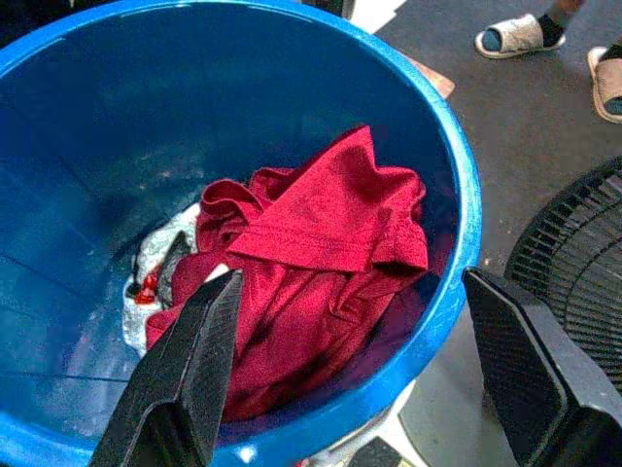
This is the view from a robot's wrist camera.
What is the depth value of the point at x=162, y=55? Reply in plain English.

The camera is separated from the point at x=162, y=55 by 30.1 cm.

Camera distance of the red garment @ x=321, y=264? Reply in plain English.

Relative to the camera, the red garment @ x=321, y=264 sits at a depth of 25.5 cm.

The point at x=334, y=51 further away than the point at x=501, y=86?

no

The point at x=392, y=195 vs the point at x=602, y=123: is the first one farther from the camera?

no

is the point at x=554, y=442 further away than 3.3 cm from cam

yes

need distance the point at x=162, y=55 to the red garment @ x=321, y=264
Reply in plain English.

Measured point to point, the point at x=162, y=55 and the red garment @ x=321, y=264 are 20.1 cm apart.

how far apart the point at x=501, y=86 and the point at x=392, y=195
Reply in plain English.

The straight-line distance between the point at x=501, y=86 and the point at x=392, y=195 is 98.2 cm.

